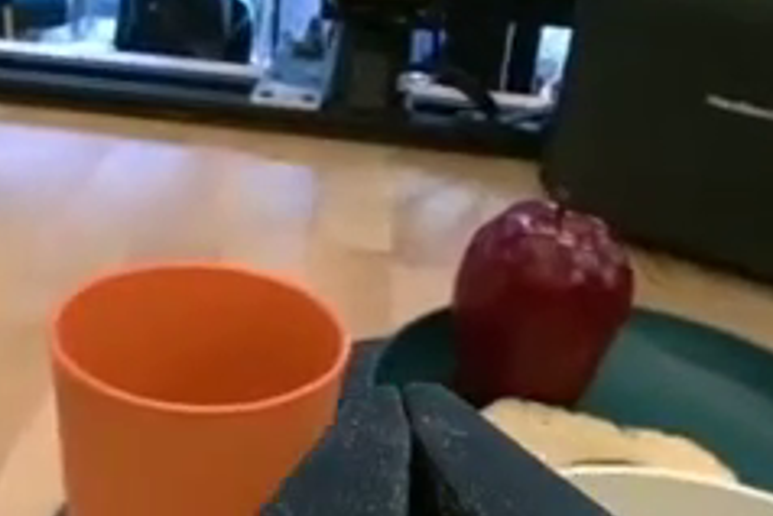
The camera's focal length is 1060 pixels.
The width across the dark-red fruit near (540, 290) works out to 0.067 m.
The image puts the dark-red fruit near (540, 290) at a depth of 0.389 m.
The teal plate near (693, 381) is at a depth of 0.444 m.
